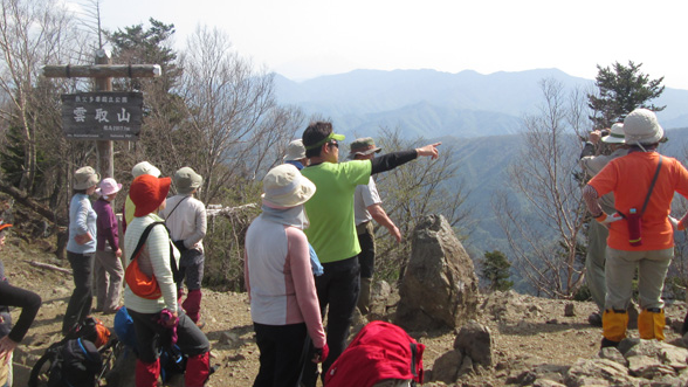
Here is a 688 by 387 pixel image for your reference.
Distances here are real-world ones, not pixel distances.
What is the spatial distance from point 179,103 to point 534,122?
54.8 feet

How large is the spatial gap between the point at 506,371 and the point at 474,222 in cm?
2077

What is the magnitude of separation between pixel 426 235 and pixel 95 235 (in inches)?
150

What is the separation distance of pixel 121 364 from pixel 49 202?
18050 millimetres

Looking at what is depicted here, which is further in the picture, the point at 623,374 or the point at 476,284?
the point at 476,284

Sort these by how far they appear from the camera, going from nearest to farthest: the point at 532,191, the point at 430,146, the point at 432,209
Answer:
the point at 430,146
the point at 432,209
the point at 532,191

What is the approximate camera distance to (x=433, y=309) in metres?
5.77

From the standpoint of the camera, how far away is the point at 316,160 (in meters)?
3.80

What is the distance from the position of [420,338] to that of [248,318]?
2404 mm

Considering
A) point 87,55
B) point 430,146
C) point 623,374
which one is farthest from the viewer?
point 87,55

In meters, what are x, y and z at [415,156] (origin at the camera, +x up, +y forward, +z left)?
(0.28, 3.80, -0.54)

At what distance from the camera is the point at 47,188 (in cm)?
2022

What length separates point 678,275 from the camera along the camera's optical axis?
21.3 meters

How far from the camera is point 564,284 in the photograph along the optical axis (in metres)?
25.5

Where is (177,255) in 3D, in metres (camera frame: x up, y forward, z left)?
(-0.49, 4.06, 1.32)

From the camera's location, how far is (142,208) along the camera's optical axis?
12.2 feet

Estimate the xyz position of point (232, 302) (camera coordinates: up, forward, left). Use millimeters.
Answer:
(-1637, 7705, 1682)

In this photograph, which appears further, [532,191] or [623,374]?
[532,191]

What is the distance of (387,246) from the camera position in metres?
18.8

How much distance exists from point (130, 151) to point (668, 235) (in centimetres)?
1702

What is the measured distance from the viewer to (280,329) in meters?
3.00

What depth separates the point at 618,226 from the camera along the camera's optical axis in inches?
160

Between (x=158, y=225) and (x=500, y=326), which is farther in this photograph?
(x=500, y=326)
